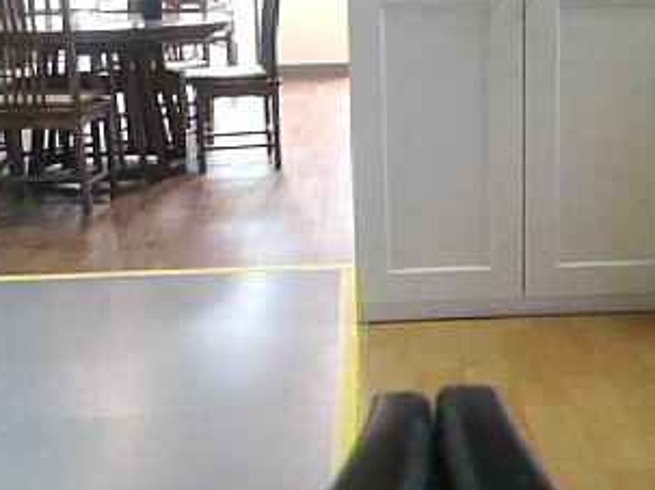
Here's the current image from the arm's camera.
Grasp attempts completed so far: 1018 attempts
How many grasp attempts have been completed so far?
1018 attempts
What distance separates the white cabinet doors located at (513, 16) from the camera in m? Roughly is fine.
In camera coordinates, the white cabinet doors located at (513, 16) has a depth of 3.0 meters.
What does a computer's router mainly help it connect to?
A network, such as the internet
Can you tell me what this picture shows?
It shows an indoor space with a white paneled cabinet on the right, a dark wooden table and chairs at the back left, and a flat grey surface edged in yellow in front of them.
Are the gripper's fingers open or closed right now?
Closed, or very nearly so
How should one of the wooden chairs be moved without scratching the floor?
Lift it by its frame with a firm grip rather than dragging its legs across the floor.
